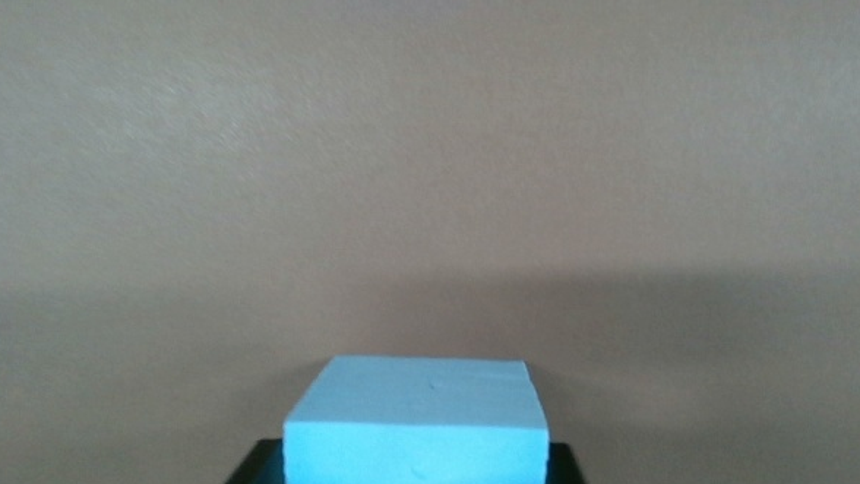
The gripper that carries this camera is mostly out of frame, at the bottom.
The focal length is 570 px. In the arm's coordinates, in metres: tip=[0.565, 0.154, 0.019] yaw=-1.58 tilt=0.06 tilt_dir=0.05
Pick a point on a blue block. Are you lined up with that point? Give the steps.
Blue block: pixel (417, 471)
Spot straight below the gripper: (418, 465)
Offset right in the picture ≈ 0.002 m
Offset up in the picture ≈ 0.014 m
Picture right, in the arm's axes = (cos(yaw), sin(yaw)) = (cos(-1.58), sin(-1.58)) = (-0.009, -1.000)
Picture up, in the arm's axes = (-sin(yaw), cos(yaw)) = (1.000, -0.009)
Move = offset right * picture right + offset up * picture up = 0.002 * (-0.009, -1.000) + 0.014 * (1.000, -0.009) = (0.014, -0.002) m
Target = tip + move = (0.565, 0.154) + (0.014, -0.002) = (0.579, 0.152) m
Length of the move = sqrt(0.014^2 + (-0.002)^2) = 0.014 m
Lined up (within 0.02 m)? 0.014 < 0.02, so yes
